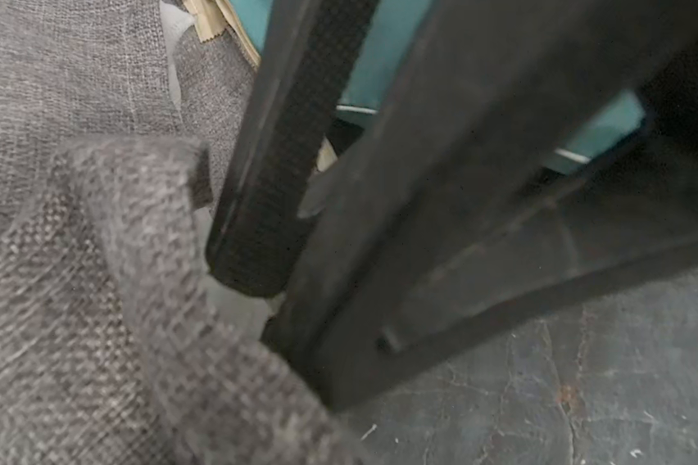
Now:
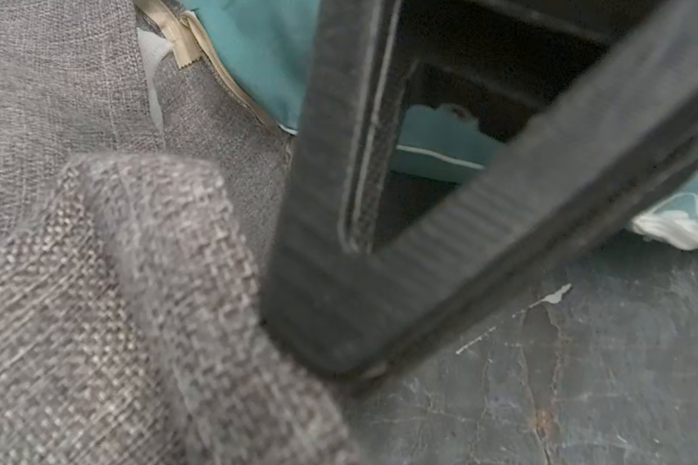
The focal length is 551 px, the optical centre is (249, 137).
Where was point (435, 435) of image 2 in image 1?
[458, 407]
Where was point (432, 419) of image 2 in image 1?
[455, 391]
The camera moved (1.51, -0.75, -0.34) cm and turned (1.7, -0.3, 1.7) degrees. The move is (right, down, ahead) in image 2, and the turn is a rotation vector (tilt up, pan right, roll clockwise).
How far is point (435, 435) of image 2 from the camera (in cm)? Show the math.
Match in image 1: (458, 407)
Lens distortion: small, but non-square pixels can throw off triangulation
Depth ≈ 24.8 cm
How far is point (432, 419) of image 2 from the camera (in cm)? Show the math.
Match in image 1: (455, 391)
Lens distortion: small, but non-square pixels can throw off triangulation
Depth ≈ 25.4 cm
